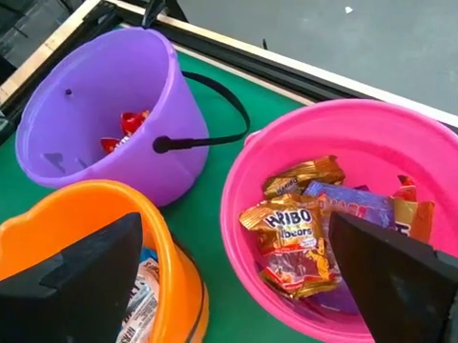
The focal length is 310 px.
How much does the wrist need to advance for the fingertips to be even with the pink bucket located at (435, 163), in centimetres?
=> 8.8
